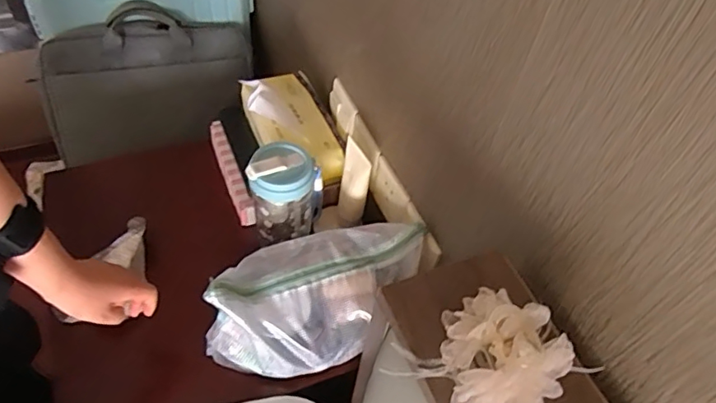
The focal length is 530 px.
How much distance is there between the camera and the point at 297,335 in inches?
23.98

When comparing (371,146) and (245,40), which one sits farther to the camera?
(245,40)

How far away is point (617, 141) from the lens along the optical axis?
353mm

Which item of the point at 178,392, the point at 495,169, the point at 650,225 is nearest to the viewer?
the point at 650,225

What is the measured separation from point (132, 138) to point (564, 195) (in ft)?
3.02

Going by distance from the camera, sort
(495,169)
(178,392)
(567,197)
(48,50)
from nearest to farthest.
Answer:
(567,197) < (495,169) < (178,392) < (48,50)

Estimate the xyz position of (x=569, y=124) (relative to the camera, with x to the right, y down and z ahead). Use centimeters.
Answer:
(15.7, -5.7, 39.5)

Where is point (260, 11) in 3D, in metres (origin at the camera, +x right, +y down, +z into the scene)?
(-0.209, -0.406, 1.138)

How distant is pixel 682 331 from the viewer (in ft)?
1.12

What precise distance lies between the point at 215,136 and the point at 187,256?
20.5 cm

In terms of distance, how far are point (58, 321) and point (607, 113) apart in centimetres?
68.4

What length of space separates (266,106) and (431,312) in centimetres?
46.5

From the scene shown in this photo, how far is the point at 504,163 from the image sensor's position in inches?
18.85

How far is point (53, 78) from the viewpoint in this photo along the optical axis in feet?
3.36

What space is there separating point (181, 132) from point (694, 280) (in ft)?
3.23

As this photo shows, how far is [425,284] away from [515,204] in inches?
4.56

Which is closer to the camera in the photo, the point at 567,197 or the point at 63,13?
the point at 567,197

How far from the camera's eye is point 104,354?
27.04 inches

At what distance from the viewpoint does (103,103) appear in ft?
3.48

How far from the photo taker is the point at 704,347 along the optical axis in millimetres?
328

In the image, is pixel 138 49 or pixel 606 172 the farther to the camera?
pixel 138 49

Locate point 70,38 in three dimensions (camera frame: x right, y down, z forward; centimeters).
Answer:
(-54.6, -31.0, 100.9)

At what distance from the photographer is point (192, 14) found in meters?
1.08
